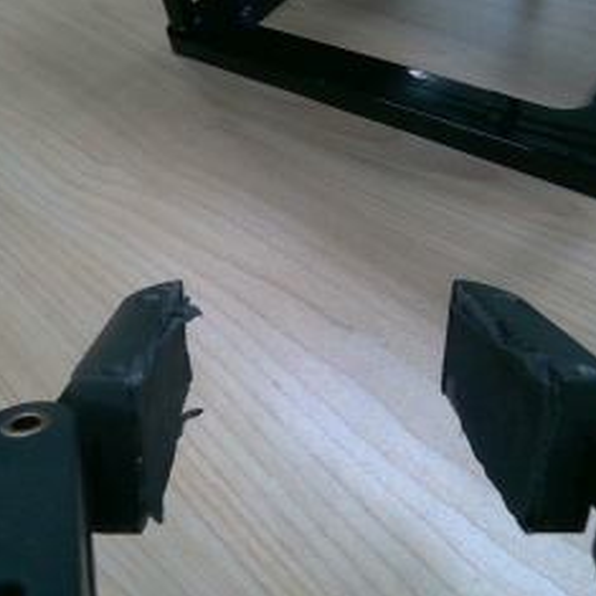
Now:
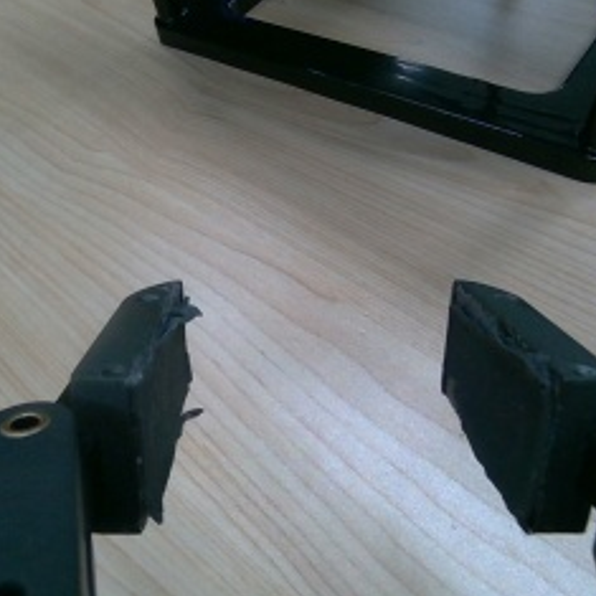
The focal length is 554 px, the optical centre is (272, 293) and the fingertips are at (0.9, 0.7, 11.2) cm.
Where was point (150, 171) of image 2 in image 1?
[161, 187]
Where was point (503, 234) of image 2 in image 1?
[529, 260]
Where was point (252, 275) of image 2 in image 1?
[265, 300]
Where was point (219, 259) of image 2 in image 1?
[231, 282]
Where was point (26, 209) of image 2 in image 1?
[35, 226]
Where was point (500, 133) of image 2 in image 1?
[526, 151]
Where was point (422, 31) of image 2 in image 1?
[443, 41]
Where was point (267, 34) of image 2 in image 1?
[282, 43]
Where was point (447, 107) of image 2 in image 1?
[471, 124]
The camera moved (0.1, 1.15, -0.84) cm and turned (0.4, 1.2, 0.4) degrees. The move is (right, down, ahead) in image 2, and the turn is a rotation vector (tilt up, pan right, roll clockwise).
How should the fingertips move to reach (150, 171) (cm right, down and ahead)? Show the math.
Same point in image 1: (161, 187)
Lens distortion: small
Without the rotation = (161, 187) rotated by (-0.4, -1.2, -0.4) degrees = (148, 191)
Shift in y = 191 - 171 = 20 px
Pixels from centre = 191 - 293 = -102 px
Depth = (focal length * move down - pixels from centre * move ahead) / shift = (554 * 1.15 - (-102) * (-0.84)) / 20 = (637.1 - 85.68) / 20 = 551.42 / 20 = 27.6 cm
Right of the camera = (x - centre x) * depth / focal length = (150 - 272) * 27.6 / 554 = -6.1 cm
Down from the camera = (y - centre y) * depth / focal length = (171 - 293) * 27.6 / 554 = -6.1 cm
From the fingertips = (right, down, depth) - fingertips = (-6.1, -6.1, 27.6) - (0.9, 0.7, 11.2) = (-7.0, -6.8, 16.4) cm
If I closed now, would that point be between the fingertips? no
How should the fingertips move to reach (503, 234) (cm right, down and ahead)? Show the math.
Same point in image 1: (529, 260)
Lens distortion: small
Without the rotation = (529, 260) rotated by (-0.4, -1.2, -0.4) degrees = (515, 262)
Shift in y = 262 - 234 = 28 px
Pixels from centre = 262 - 293 = -31 px
Depth = (focal length * move down - pixels from centre * move ahead) / shift = (554 * 1.15 - (-31) * (-0.84)) / 28 = (637.1 - 26.04) / 28 = 611.06 / 28 = 21.8 cm
Right of the camera = (x - centre x) * depth / focal length = (503 - 272) * 21.8 / 554 = 9.1 cm
Down from the camera = (y - centre y) * depth / focal length = (234 - 293) * 21.8 / 554 = -2.3 cm
From the fingertips = (right, down, depth) - fingertips = (9.1, -2.3, 21.8) - (0.9, 0.7, 11.2) = (8.2, -3.0, 10.6) cm
If I closed now, would that point be between the fingertips? no
